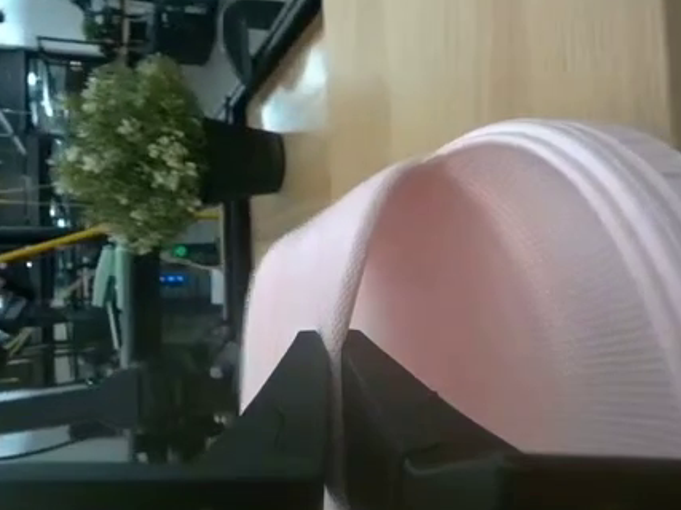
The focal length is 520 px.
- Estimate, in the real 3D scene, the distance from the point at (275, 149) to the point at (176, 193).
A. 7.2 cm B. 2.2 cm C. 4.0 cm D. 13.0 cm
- D
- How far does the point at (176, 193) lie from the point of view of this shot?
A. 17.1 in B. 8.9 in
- A
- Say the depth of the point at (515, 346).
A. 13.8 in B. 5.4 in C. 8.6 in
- B
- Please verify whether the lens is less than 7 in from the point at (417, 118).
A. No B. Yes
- A
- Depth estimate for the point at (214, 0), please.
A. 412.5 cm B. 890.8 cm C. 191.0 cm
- A
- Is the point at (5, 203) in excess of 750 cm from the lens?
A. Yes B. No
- B
